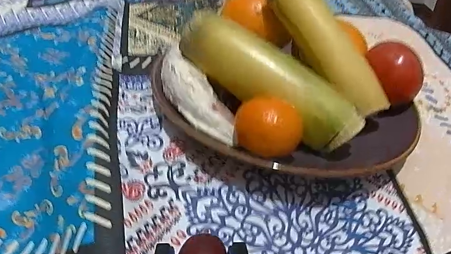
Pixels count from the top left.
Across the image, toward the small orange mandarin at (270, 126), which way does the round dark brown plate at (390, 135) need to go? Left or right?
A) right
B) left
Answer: B
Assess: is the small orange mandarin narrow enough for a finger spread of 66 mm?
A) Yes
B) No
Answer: A
